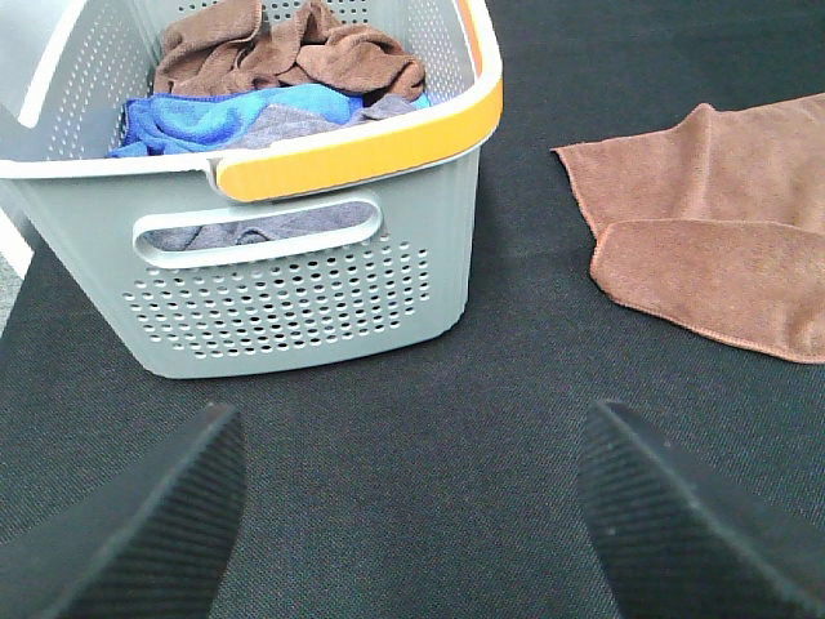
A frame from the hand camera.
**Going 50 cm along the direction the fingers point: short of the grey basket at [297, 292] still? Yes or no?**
No.

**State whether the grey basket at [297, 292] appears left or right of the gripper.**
left

